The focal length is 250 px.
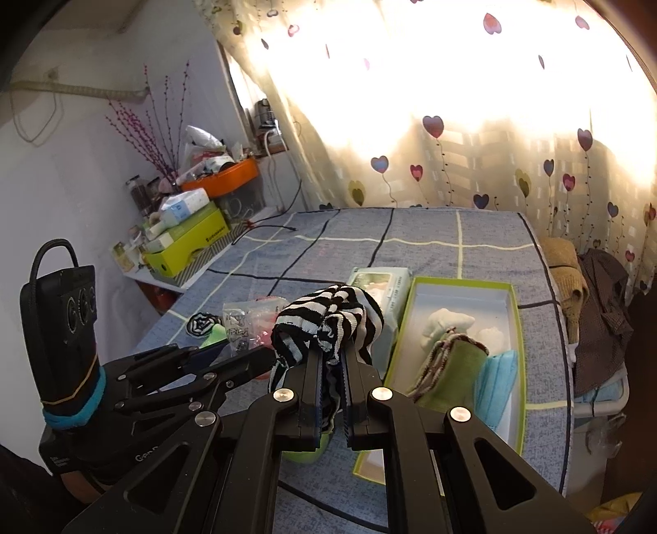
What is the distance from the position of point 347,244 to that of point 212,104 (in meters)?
0.783

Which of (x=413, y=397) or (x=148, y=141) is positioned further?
(x=148, y=141)

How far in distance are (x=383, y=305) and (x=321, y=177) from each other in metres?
0.531

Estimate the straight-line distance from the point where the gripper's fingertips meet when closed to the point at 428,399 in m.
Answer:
0.140

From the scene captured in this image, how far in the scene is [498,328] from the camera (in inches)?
11.02

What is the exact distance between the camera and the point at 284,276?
506mm

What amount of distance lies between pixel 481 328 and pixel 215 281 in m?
0.561

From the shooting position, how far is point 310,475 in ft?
0.678

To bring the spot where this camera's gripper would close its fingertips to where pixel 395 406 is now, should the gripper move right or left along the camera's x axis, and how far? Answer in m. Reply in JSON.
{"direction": "right", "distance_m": 0.020}

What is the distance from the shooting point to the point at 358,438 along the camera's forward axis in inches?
2.50

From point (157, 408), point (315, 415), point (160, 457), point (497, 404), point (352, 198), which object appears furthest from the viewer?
point (352, 198)

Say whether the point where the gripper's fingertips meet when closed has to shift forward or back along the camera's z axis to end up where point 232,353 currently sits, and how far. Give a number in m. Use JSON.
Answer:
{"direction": "forward", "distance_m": 0.041}

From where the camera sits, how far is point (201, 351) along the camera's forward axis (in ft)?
0.525

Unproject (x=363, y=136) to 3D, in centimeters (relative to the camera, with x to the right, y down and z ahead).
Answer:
(9.3, -37.7, 58.6)

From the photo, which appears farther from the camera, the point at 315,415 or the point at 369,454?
the point at 369,454

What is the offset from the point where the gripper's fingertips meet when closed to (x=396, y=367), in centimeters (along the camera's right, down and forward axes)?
(7.6, 6.3, 13.9)

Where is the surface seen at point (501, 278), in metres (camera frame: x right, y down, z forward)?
(0.284, -0.001, 0.343)

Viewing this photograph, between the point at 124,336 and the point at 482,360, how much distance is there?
1.430 metres

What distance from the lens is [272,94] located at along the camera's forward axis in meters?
0.544

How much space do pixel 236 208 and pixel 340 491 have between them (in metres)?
0.878

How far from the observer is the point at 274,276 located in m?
0.517

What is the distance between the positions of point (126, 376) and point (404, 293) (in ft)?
1.033

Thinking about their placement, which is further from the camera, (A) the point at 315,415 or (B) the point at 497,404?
(B) the point at 497,404

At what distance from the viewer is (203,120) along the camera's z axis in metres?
0.769

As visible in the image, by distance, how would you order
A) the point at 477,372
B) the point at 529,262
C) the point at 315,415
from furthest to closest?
the point at 529,262
the point at 477,372
the point at 315,415

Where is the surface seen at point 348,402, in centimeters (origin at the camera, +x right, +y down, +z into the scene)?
(0.7, 4.0, 7.6)

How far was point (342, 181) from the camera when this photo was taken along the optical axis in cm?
69.1
